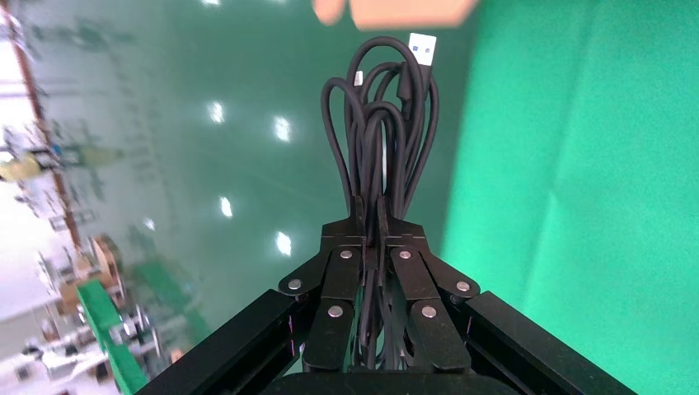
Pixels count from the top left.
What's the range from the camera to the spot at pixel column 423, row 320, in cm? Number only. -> 9.2
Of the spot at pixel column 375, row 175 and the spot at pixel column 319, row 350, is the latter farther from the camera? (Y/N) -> N
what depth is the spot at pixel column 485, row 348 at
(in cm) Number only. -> 9.8
